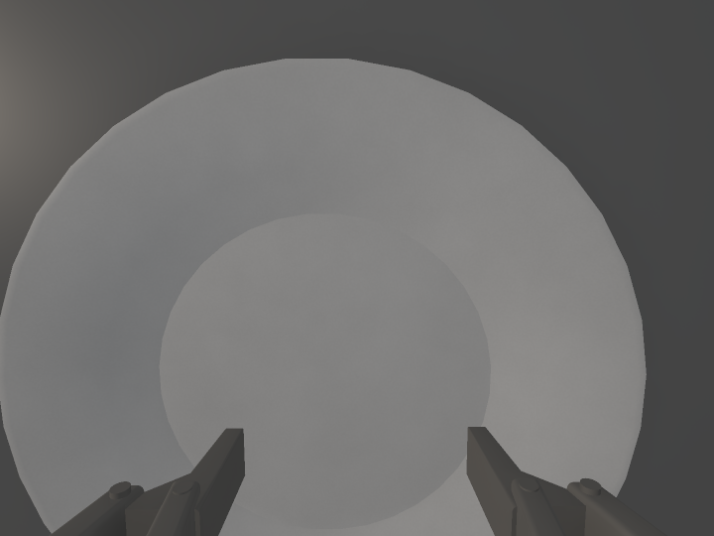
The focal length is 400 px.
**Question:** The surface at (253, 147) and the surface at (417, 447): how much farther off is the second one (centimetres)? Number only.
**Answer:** 2.6

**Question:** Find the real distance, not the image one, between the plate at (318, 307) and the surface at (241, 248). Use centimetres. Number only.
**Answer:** 3.9

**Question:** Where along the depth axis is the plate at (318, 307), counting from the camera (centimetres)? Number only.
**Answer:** 16.3

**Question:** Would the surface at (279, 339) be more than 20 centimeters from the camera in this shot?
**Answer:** No.

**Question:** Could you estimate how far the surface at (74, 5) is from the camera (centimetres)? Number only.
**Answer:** 15.2

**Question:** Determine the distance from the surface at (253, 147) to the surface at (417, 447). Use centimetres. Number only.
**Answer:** 13.8

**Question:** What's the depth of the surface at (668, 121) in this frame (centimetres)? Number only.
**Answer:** 15.7

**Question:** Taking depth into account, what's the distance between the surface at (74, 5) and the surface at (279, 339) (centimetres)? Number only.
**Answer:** 14.9

